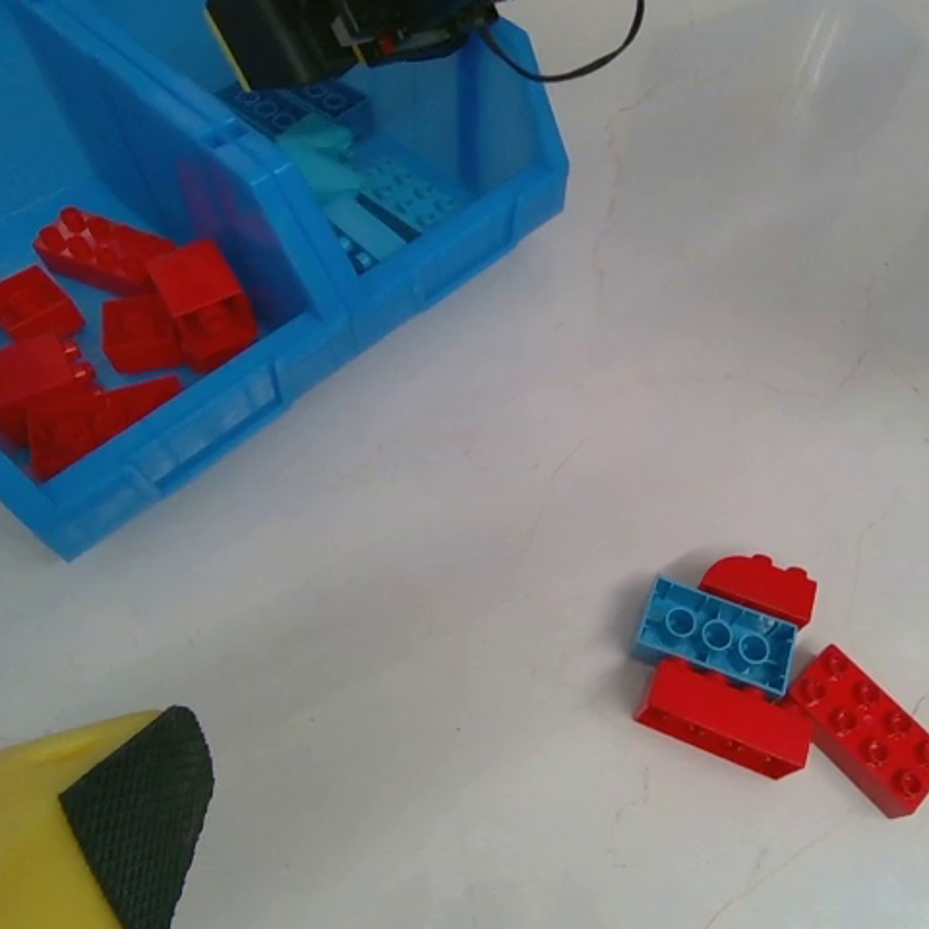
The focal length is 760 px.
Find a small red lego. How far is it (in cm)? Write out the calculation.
Location: (873, 740)
Endpoints: (836, 764), (895, 703)
Span in the image = sqrt((895 - 836)^2 + (764 - 703)^2) = 85 px
Physical span ≈ 3.5 cm
Distance from the camera = focal length * physical span / span in the image = 760 * 3.5 / 85 = 31.3 cm
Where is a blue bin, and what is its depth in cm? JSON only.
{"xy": [107, 111], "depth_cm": 35.9}
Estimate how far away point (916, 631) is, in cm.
35.1
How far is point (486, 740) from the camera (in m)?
0.309
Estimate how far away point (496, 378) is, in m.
0.401
